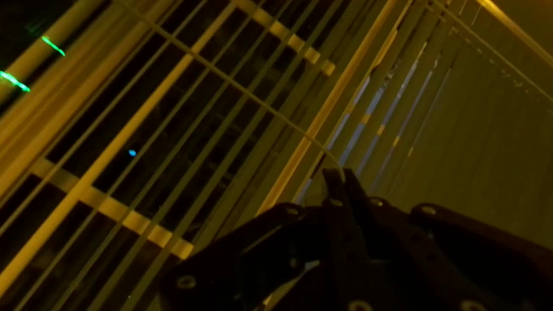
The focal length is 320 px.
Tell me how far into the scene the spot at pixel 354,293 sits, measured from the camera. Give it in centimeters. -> Roughly 7.3 centimeters
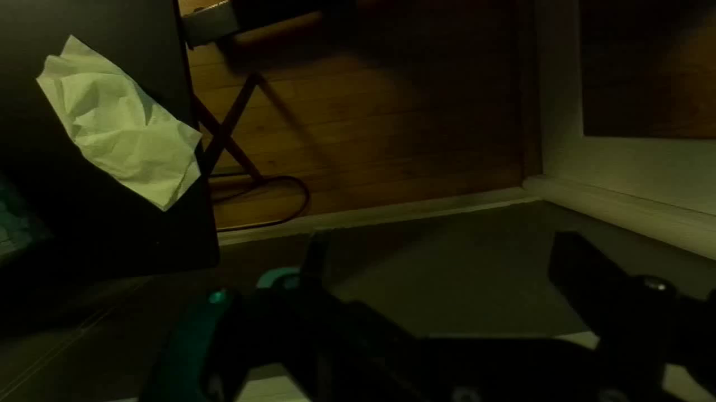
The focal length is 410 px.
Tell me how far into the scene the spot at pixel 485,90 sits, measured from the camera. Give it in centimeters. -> Roughly 114.3 centimeters
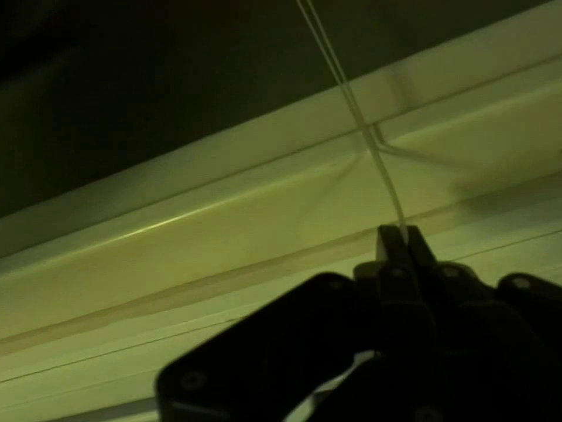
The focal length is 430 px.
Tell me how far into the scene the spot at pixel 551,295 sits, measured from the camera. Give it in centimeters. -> Roughly 10.9 centimeters
